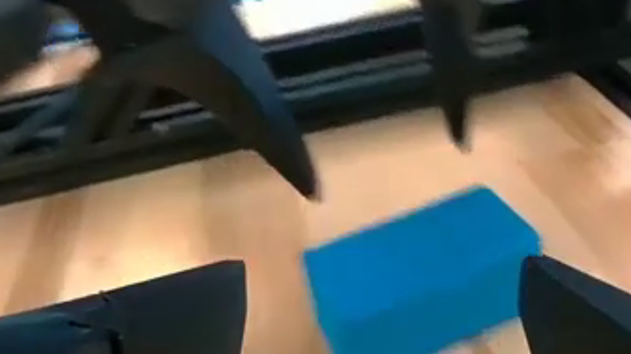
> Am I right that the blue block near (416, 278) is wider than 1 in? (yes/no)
yes
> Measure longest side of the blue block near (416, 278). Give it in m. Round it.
0.06 m
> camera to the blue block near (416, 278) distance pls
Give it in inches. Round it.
6 in
